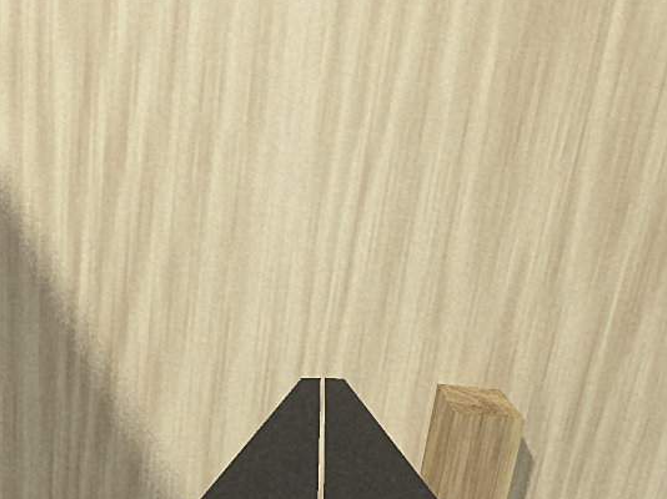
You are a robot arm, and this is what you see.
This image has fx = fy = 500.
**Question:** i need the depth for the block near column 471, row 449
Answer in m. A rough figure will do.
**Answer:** 0.21m

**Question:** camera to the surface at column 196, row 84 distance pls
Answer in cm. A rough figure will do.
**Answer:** 20cm

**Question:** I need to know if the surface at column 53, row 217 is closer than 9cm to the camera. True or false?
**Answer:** False

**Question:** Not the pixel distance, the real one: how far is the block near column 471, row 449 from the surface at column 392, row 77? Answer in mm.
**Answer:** 158mm

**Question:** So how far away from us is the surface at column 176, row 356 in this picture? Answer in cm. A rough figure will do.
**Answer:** 22cm

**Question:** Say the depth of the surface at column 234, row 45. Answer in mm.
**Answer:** 199mm

